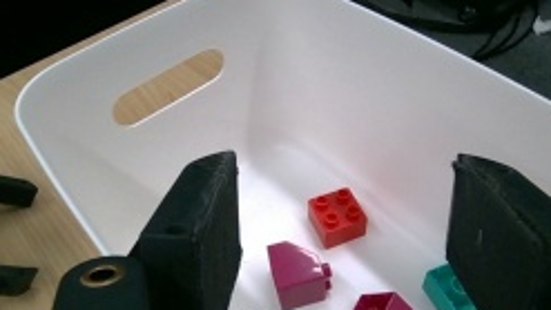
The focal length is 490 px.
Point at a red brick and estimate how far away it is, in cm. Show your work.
Pixel: (337, 217)
Opposite edges: (312, 226), (363, 207)
Span in pixels = sqrt((363 - 312)**2 + (226 - 207)**2) = 54 px
Actual span ~ 3.7 cm
Distance = focal length * actual span / span in pixels = 490 * 3.7 / 54 = 33.6 cm
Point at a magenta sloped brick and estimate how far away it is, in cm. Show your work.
Pixel: (300, 275)
Opposite edges: (293, 243), (308, 304)
Span in pixels = sqrt((308 - 293)**2 + (304 - 243)**2) = 63 px
Actual span ~ 4.0 cm
Distance = focal length * actual span / span in pixels = 490 * 4.0 / 63 = 31.1 cm
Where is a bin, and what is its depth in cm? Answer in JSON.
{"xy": [369, 65], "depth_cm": 29.2}
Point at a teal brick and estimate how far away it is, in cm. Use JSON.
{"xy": [447, 297], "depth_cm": 28.6}
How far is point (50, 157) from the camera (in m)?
0.243
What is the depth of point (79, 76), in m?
0.269
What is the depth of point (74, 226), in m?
0.374
